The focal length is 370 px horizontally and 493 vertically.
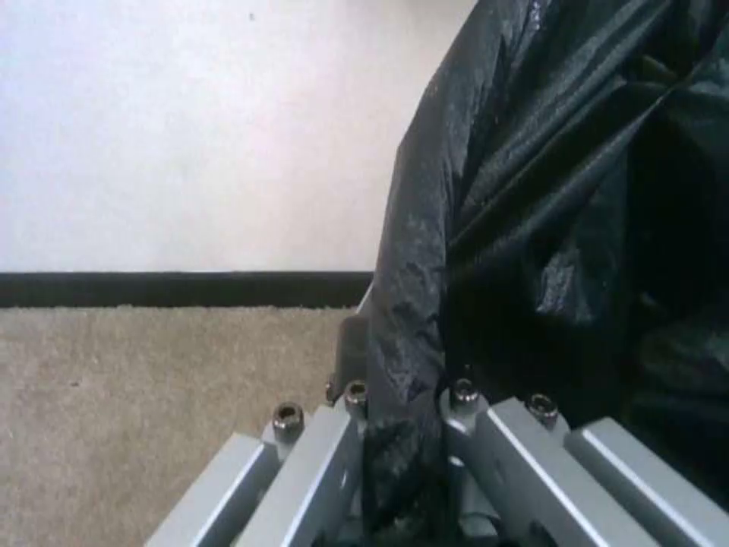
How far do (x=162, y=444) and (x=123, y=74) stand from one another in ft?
1.099

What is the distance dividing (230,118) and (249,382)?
0.270m

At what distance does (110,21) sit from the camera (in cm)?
36.5

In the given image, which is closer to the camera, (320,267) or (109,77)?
(109,77)

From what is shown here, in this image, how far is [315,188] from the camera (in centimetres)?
49.6

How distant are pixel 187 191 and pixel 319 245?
0.186 metres

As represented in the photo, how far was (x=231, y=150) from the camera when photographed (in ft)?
1.508

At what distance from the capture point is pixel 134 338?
1.826 ft

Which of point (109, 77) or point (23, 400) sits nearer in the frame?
point (109, 77)

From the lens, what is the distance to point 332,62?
40.6 cm

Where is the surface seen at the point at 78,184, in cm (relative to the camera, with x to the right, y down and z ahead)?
(-36.3, -8.8, 46.9)

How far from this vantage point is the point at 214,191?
1.609ft

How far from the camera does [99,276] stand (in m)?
0.557

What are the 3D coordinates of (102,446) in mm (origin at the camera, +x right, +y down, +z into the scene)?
(-331, 162, 467)

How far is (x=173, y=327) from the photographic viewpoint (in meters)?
0.572

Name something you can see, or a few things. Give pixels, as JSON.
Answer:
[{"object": "trash bag", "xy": [547, 191]}]

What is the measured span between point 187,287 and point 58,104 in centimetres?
23.9
